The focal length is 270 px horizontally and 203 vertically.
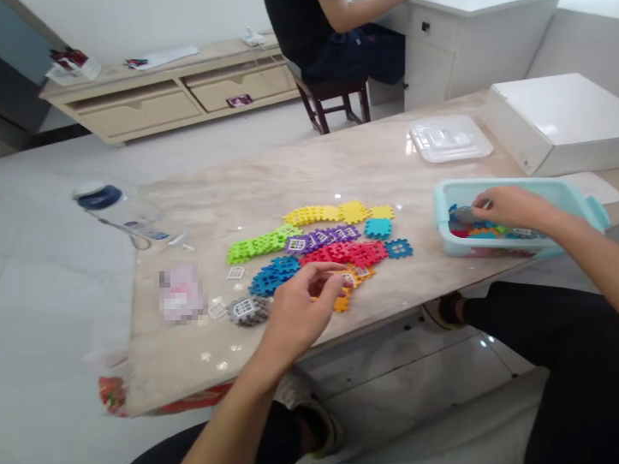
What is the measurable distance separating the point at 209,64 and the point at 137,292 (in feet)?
5.116

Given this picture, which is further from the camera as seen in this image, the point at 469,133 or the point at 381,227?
the point at 469,133

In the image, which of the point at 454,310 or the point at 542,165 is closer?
the point at 542,165

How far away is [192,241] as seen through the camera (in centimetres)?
70.3

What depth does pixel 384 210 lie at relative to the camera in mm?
600

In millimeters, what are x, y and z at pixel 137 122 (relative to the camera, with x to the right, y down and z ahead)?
(-992, -860, 1757)

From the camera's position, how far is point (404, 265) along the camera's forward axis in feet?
1.710

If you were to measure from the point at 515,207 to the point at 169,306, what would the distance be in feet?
2.245

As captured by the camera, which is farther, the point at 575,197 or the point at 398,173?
the point at 398,173

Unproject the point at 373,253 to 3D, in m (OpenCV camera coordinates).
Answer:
(0.128, 0.057, 0.528)

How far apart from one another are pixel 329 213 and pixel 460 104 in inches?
27.87

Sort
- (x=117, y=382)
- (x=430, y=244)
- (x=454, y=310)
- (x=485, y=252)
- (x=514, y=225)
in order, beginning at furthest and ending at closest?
(x=117, y=382), (x=454, y=310), (x=430, y=244), (x=485, y=252), (x=514, y=225)

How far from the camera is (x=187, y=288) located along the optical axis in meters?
0.620

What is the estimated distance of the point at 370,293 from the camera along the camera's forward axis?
1.674 feet

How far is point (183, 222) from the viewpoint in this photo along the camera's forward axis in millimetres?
749

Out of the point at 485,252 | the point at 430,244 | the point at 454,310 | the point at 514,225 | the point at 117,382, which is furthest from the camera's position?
the point at 117,382

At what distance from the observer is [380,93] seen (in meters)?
1.692

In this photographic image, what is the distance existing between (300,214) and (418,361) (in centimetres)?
67.0

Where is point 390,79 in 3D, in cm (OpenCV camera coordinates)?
(34.5, -87.5, 106.3)

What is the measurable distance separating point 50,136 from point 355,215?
2.811 metres

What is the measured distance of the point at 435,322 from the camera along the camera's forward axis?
2.294ft

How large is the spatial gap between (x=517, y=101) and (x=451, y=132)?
0.185 metres

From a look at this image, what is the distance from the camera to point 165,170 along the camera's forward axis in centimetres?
181.2
